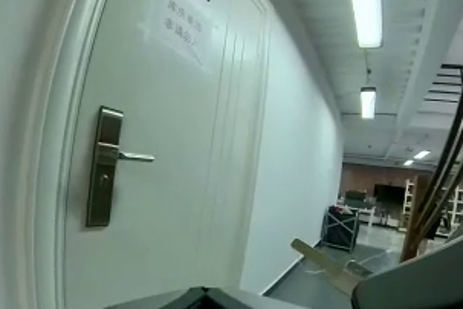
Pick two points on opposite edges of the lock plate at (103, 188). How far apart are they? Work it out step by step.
Physical size ≈ 32.6 cm
Opposite edges: (96, 227), (112, 108)
Apparent size = √((112 − 96)² + (227 − 108)²) = 120 px
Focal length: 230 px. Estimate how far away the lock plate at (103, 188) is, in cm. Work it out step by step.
Depth = focal length × physical size ÷ apparent size = 230 × 32.6 ÷ 120 = 62.5 cm
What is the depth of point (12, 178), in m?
0.412
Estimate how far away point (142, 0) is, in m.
0.594
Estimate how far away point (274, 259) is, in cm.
181.4
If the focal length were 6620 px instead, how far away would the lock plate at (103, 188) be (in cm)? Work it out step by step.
Depth = focal length × physical size ÷ apparent size = 6620 × 32.6 ÷ 120 = 1798.4 cm
